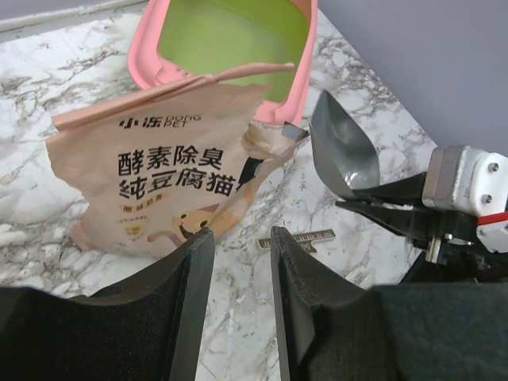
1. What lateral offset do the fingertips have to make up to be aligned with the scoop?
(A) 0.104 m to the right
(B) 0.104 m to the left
A
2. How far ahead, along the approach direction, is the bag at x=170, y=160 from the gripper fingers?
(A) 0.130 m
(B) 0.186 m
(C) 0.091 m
A
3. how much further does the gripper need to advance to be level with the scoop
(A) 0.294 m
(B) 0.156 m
B
